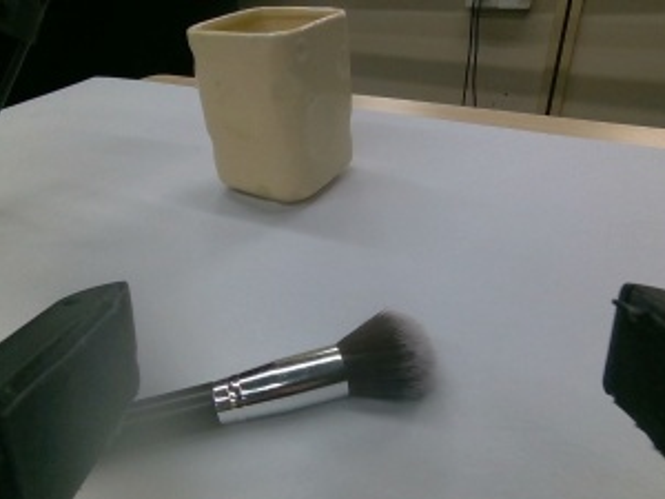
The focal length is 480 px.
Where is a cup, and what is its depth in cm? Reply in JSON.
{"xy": [269, 49], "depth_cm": 26.3}
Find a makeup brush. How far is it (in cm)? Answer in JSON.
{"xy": [375, 362], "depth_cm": 18.8}
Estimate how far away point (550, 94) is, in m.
1.372
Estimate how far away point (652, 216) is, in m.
0.285
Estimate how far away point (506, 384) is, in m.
0.194
